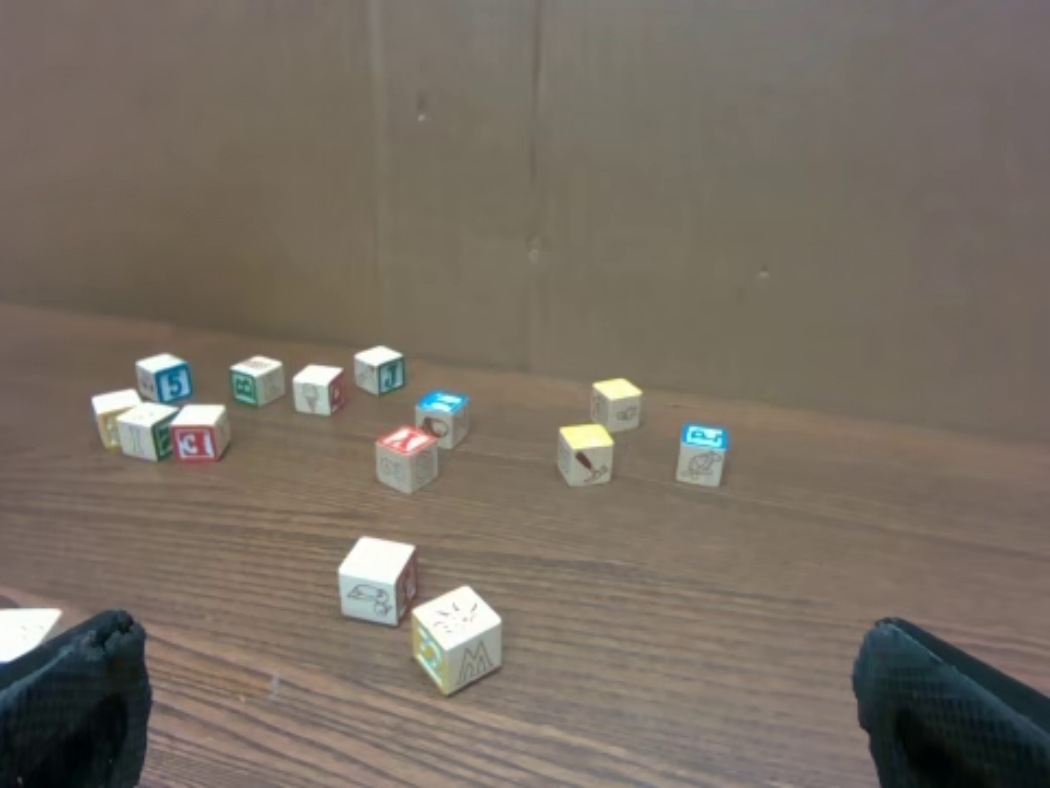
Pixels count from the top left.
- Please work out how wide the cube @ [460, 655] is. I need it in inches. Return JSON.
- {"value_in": 1.6}
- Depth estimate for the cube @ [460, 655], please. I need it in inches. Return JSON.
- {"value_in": 12.3}
